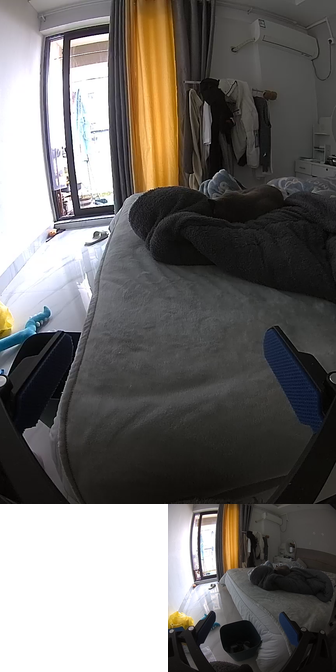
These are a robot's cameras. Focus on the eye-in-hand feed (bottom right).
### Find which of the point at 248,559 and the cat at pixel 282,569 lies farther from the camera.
The point at 248,559 sits farther back.

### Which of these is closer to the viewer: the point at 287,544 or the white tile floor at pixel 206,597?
That's the white tile floor at pixel 206,597.

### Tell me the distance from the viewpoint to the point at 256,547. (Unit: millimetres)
The depth is 2025 millimetres.

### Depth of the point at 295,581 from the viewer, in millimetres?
Close to 589 millimetres.

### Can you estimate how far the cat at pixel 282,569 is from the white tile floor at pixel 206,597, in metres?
It's about 1.320 metres.

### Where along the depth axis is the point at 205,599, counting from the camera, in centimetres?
It's roughly 121.5 centimetres from the lens.

